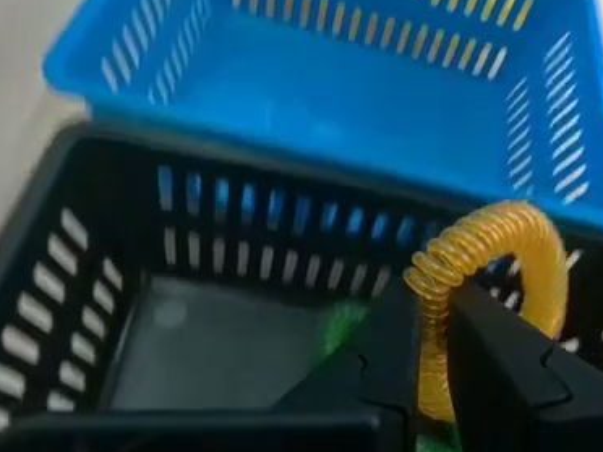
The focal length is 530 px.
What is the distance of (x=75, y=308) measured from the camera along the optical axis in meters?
0.14

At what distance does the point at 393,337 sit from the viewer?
76 millimetres

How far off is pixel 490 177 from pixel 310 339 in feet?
0.31

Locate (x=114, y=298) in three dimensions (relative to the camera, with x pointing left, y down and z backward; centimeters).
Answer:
(5.0, 2.0, -15.3)

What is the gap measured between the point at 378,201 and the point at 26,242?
76mm

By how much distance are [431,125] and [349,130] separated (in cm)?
3.5

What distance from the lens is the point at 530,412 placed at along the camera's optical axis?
56mm

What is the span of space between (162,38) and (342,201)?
0.09m

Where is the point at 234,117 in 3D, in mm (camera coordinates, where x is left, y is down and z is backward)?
(24, -40, -198)

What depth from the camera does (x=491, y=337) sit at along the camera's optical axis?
7.4cm

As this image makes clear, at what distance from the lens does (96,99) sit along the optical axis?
12.7cm

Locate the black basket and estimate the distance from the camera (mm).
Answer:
(111, 240), 146 mm

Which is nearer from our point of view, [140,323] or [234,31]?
[140,323]

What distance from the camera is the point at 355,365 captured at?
6.8cm

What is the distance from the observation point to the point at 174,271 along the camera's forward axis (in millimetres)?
165

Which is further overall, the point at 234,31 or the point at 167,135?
the point at 234,31

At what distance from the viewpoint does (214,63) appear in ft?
0.69

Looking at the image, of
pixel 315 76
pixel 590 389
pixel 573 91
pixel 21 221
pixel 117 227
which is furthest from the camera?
pixel 315 76
